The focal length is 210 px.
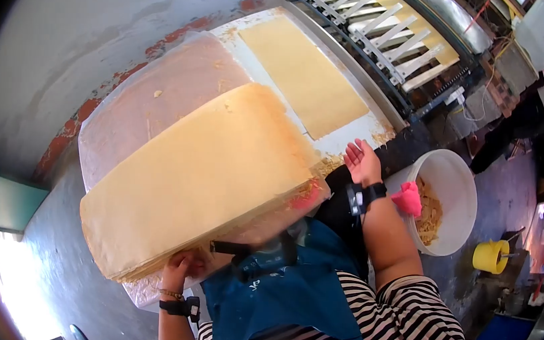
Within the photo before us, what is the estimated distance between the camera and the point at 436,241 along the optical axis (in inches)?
28.37

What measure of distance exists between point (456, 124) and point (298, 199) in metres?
1.10

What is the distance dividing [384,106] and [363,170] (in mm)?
401

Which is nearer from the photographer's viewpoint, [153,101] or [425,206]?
[153,101]

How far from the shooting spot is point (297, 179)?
0.43 m

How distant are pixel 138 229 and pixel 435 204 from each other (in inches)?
51.06

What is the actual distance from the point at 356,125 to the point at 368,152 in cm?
27.4

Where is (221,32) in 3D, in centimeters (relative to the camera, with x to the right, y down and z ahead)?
(-26.3, -68.8, 84.4)

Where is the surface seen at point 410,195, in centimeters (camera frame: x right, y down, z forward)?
(47.5, 9.5, 59.0)

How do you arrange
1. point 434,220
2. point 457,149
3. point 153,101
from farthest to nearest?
point 457,149
point 434,220
point 153,101

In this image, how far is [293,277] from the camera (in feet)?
0.95

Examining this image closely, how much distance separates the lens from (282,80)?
2.472 feet

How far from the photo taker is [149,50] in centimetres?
109.1

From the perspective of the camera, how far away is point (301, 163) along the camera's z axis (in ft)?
1.45

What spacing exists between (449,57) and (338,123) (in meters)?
0.79

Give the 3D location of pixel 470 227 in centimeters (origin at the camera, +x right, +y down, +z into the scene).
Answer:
(91.0, 28.3, 57.9)

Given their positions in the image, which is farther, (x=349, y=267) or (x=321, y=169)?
(x=321, y=169)

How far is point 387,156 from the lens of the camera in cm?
105.0

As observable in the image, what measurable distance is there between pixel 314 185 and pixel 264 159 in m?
0.18

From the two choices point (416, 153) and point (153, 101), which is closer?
point (153, 101)

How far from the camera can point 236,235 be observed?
508mm

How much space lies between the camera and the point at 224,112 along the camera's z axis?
46.4 centimetres

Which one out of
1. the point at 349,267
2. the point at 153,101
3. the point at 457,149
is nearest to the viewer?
the point at 349,267
